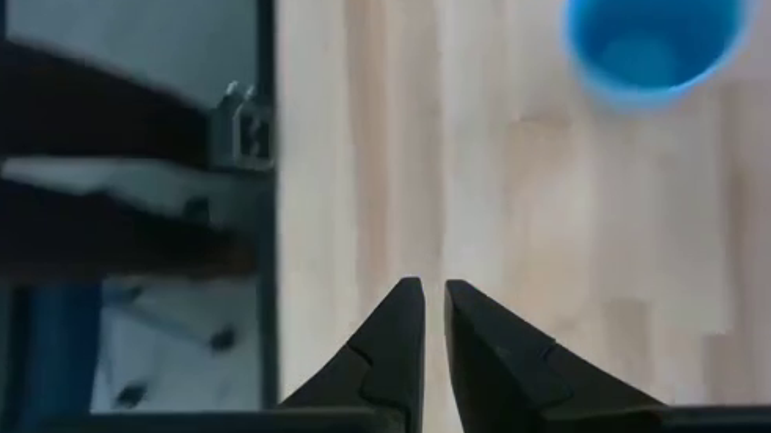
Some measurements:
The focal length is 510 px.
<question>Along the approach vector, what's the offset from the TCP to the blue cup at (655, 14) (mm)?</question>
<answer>234</answer>
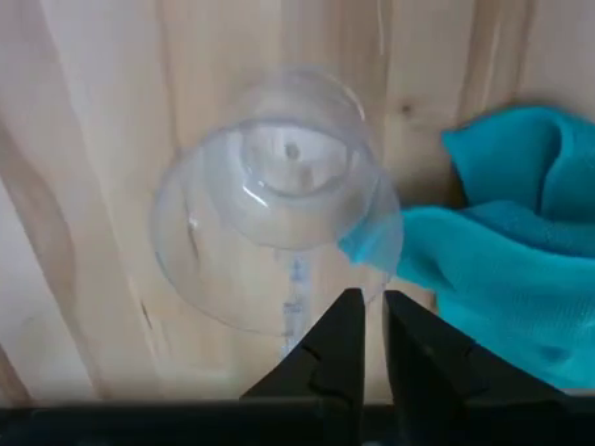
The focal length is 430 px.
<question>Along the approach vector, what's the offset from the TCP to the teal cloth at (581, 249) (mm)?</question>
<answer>69</answer>
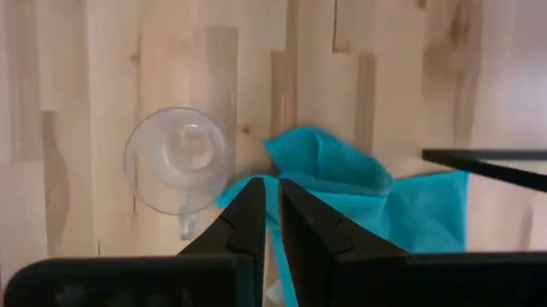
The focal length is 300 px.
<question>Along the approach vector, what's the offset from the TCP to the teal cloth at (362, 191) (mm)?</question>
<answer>125</answer>
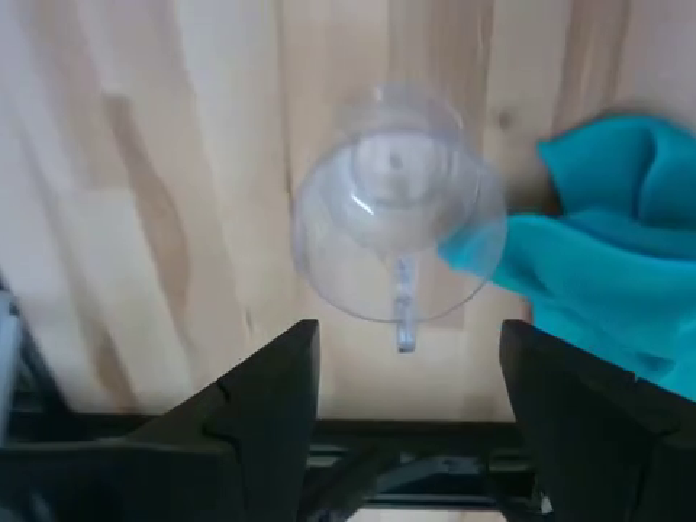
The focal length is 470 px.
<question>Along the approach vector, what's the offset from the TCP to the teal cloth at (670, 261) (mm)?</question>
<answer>92</answer>
